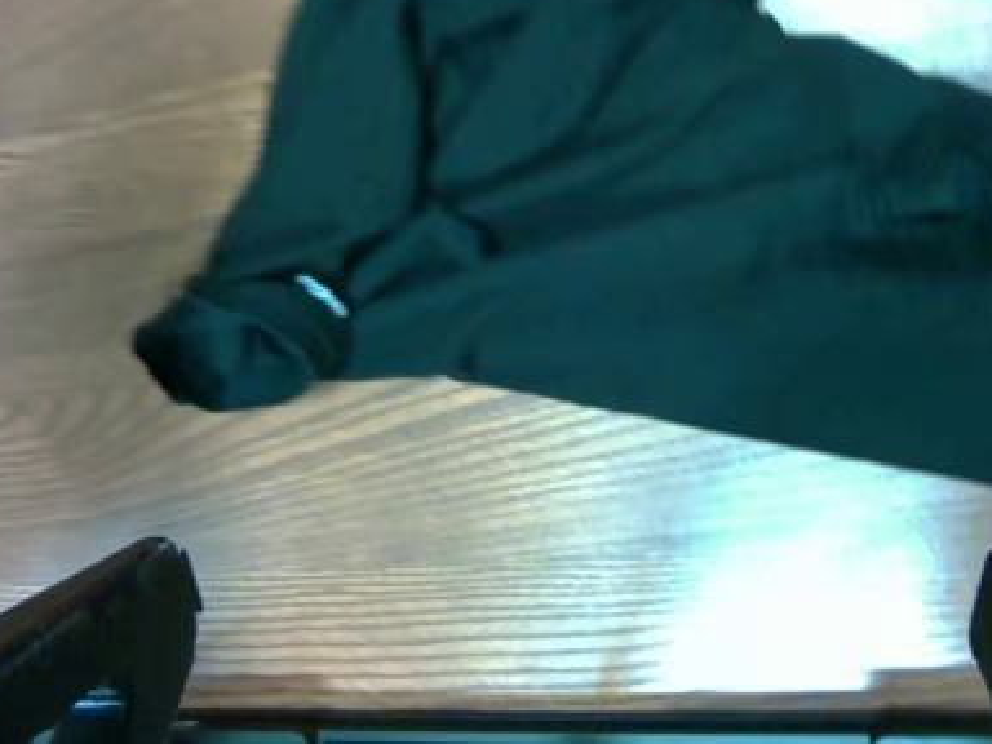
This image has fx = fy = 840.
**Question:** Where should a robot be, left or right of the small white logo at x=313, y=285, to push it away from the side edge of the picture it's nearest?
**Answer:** left

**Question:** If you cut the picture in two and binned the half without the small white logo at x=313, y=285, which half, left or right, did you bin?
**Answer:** right

